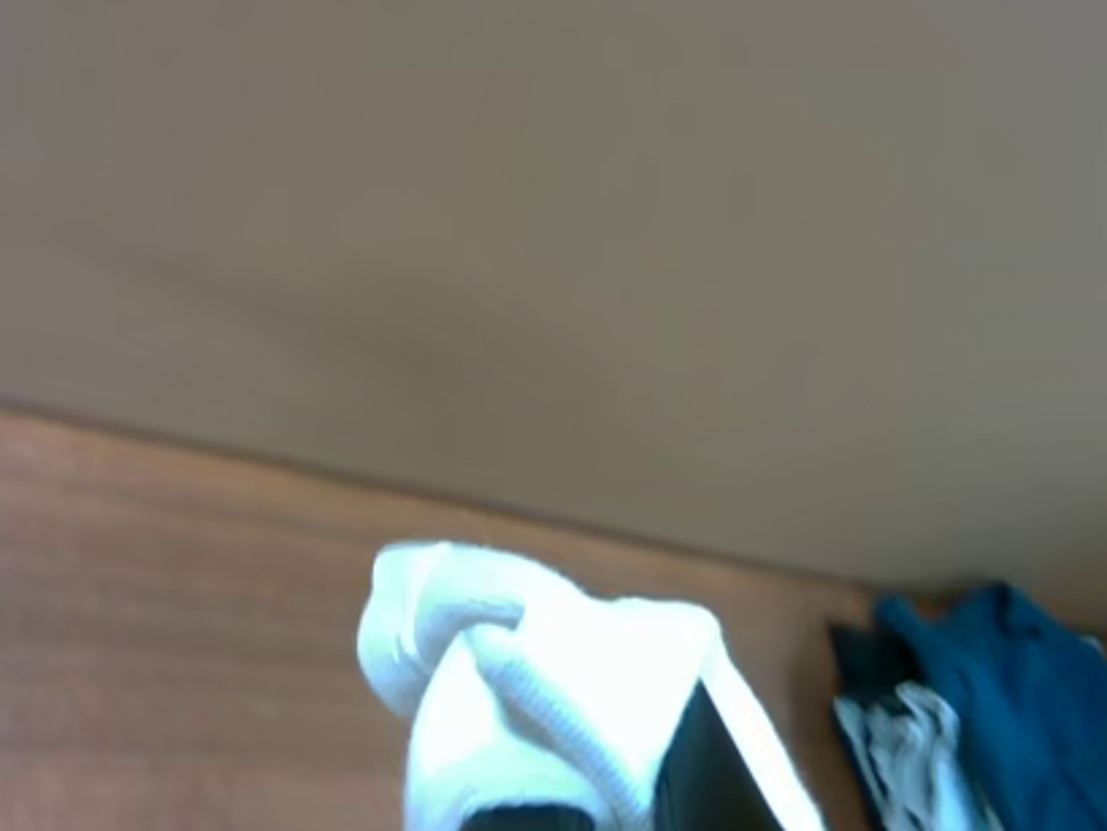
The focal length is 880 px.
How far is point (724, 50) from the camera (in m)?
0.264
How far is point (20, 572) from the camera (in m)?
0.332
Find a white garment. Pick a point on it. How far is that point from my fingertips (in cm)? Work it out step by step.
Where the fingertips would meet: pixel (625, 694), depth ~ 9.5 cm
White garment: pixel (937, 816), depth ~ 45.7 cm
Ahead = object depth - fingertip depth = 45.7 - 9.5 = 36.2 cm
Right of the fingertips ~ 16.0 cm
Down from the fingertips ~ 19.2 cm
Straight-line distance = sqrt(ahead**2 + right**2 + down**2) = sqrt(36.2**2 + 16.0**2 + 19.2**2) = 44.0 cm
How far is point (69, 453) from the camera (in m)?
0.368
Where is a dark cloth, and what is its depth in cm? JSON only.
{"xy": [1086, 778], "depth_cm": 50.9}
